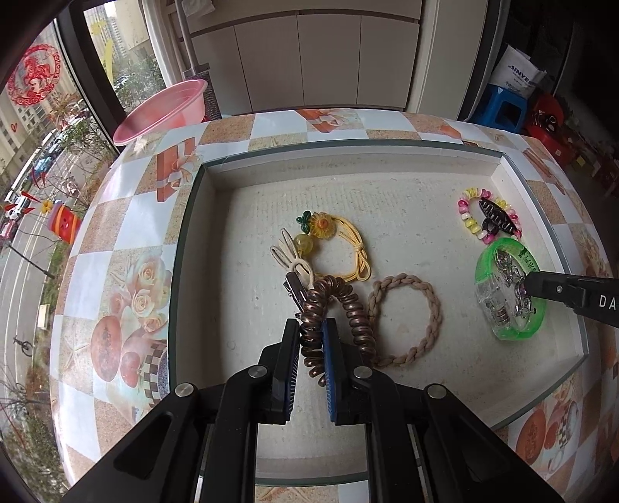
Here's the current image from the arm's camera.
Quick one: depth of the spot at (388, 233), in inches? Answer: 6.4 inches from the camera.
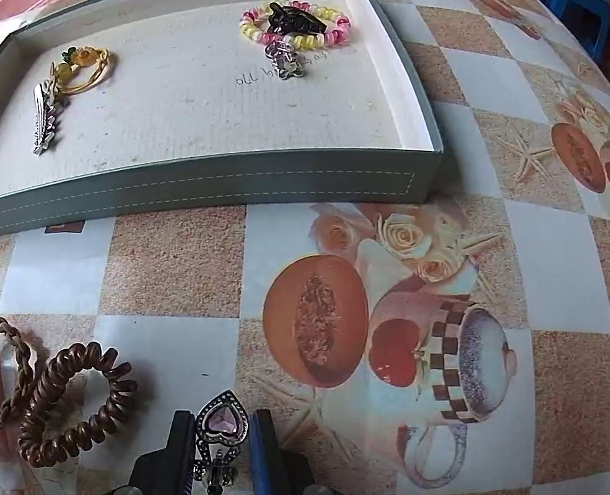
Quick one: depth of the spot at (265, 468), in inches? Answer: 3.3 inches from the camera.
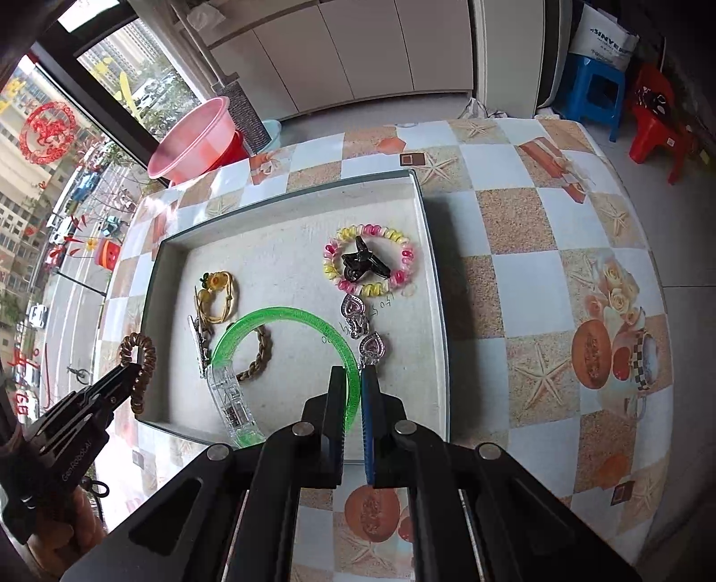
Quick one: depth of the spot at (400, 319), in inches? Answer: 7.8 inches from the camera.
